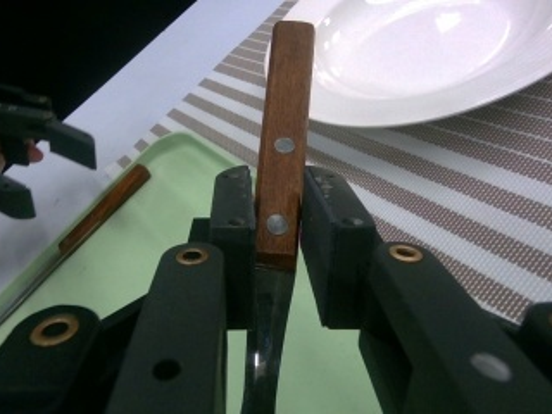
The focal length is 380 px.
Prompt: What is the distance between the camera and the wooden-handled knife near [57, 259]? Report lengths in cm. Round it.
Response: Looks like 30 cm.

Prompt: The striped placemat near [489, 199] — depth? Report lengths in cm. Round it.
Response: Close to 20 cm.

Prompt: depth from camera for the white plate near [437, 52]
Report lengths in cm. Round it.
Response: Estimated at 26 cm.

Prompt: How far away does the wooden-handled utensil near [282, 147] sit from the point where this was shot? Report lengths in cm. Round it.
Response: Around 10 cm.

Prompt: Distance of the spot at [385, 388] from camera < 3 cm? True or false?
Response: false

